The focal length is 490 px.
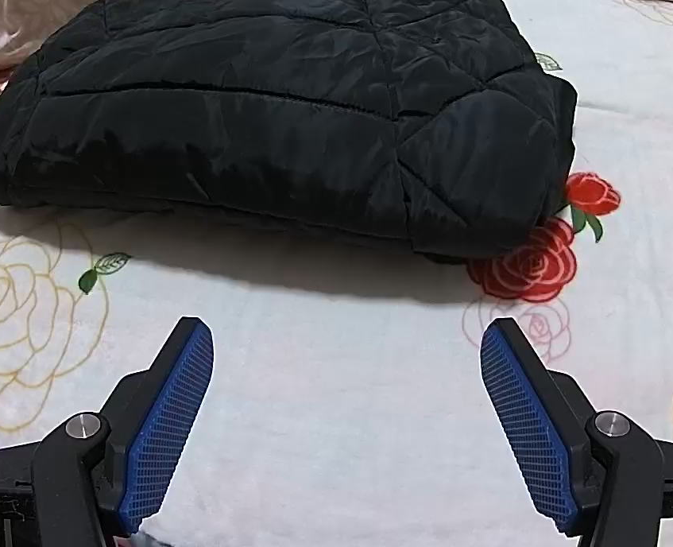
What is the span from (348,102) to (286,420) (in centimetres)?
20.4

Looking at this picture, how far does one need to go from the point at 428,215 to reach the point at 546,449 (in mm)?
218

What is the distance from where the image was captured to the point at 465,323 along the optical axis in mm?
319

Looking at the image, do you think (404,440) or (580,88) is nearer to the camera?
(404,440)

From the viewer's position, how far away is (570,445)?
0.247 feet

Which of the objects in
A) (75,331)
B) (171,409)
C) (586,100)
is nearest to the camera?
(171,409)

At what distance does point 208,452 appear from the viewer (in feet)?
0.951

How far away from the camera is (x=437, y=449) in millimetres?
281

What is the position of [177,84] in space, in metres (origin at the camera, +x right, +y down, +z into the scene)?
(-0.111, -0.127, 0.305)

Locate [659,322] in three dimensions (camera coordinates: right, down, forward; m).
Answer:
(0.231, 0.043, 0.296)

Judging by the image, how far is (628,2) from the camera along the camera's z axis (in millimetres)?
509

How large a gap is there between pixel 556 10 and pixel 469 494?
55.5cm

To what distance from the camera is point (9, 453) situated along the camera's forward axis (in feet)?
0.248

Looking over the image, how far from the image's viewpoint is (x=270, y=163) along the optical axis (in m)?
0.288

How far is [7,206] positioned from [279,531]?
39.6cm

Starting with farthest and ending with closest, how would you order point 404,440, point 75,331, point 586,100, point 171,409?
point 586,100 > point 75,331 > point 404,440 > point 171,409

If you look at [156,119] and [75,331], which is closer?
[156,119]

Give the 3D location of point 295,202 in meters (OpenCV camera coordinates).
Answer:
(-0.025, -0.043, 0.296)

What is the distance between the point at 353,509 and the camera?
26.9 cm

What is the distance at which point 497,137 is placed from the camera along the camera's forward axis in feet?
0.948

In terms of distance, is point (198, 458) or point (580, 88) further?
point (580, 88)

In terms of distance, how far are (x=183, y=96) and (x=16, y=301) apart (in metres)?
0.229

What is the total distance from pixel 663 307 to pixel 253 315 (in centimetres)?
29.8
